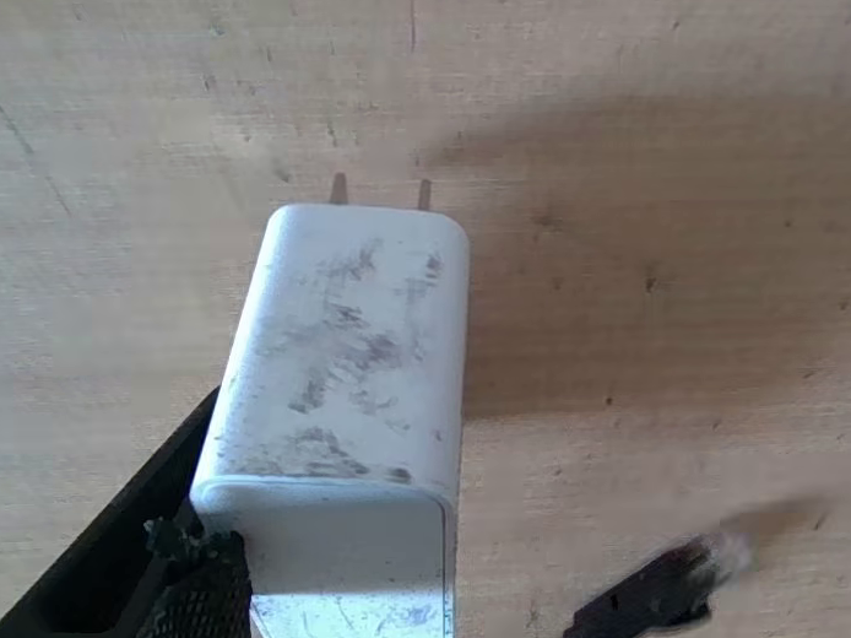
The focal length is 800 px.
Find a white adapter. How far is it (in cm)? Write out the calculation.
Location: (330, 450)
Edges: (210, 426), (459, 436)
Apparent size = √((459 − 210)² + (436 − 426)²) = 249 px
Actual size ≈ 2.7 cm
Depth = focal length × actual size / apparent size = 800 × 2.7 / 249 = 8.7 cm
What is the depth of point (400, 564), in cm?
9.4
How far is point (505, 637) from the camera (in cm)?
19.3
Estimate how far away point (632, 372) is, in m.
0.166
